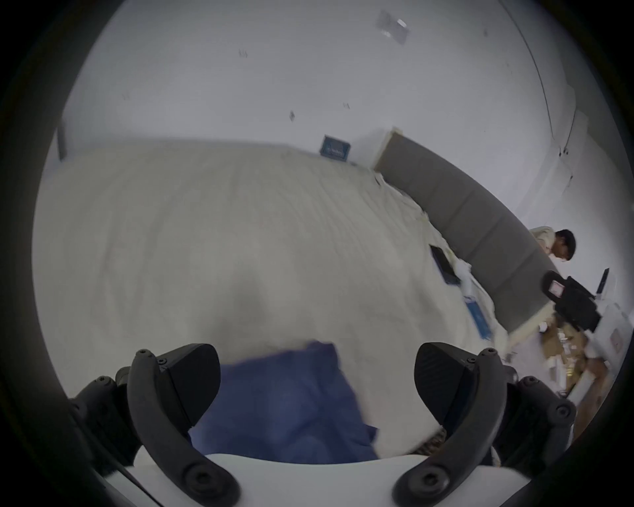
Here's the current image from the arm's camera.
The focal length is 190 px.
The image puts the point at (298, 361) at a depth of 236 mm.
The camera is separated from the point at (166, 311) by 209 mm.
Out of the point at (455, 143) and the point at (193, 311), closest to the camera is the point at (193, 311).
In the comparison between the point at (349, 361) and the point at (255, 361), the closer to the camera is the point at (255, 361).
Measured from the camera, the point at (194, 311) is 230 mm away.
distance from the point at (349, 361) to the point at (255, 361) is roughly 143 mm
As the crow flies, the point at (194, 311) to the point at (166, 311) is 46 mm.
